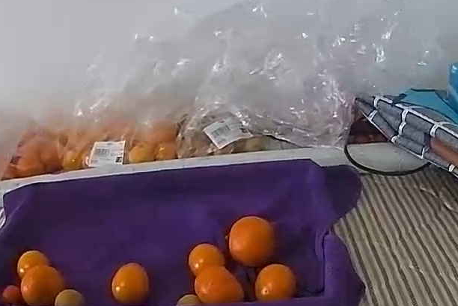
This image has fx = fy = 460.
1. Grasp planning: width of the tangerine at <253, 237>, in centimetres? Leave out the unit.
3.9
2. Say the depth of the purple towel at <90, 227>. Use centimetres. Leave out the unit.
47.6
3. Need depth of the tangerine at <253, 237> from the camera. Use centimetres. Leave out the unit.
38.3
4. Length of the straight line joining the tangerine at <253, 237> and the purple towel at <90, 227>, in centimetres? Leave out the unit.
20.1
